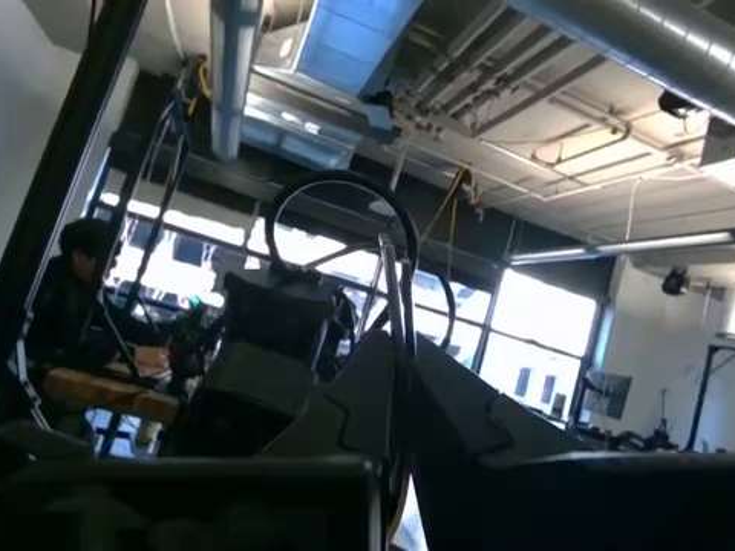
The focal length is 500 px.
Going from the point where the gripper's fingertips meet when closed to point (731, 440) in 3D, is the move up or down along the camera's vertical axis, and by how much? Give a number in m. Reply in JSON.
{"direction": "down", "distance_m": 1.210}

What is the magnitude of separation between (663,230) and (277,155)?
3.393m

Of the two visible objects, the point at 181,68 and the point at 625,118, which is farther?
the point at 181,68

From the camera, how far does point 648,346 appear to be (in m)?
4.479

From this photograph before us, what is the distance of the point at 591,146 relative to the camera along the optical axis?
3502mm

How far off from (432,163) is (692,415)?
9.862 ft

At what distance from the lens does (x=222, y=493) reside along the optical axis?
0.033 m

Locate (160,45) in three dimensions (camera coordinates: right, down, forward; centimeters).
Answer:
(-150.1, -166.8, 354.6)

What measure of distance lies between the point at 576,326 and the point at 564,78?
2658 millimetres

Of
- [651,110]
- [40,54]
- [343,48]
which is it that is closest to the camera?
[343,48]

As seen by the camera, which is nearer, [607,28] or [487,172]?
[607,28]

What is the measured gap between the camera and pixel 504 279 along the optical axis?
4.812m

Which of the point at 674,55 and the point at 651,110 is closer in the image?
the point at 674,55

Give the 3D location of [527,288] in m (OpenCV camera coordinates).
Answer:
(1.534, 0.124, 4.815)

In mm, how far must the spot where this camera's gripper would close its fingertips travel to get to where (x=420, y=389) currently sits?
25

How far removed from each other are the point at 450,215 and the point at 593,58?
86.03 inches

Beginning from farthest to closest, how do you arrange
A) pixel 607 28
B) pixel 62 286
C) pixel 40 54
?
pixel 40 54
pixel 607 28
pixel 62 286

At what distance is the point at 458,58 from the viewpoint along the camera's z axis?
2927 millimetres

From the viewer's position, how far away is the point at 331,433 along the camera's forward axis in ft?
0.208

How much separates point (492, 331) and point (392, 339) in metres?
4.779

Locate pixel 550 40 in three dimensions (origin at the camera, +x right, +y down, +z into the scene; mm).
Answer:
(955, -1226, 2595)

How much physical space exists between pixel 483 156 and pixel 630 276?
1.945 metres

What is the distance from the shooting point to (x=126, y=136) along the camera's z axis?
12.935 ft

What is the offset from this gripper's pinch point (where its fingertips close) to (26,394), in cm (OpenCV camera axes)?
(-38.8, 11.5, 43.5)

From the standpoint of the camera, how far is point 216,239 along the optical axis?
4108mm

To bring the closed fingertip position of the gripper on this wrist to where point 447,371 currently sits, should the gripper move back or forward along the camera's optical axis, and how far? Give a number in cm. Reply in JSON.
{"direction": "back", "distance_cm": 2.5}

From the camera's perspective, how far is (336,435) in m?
0.063
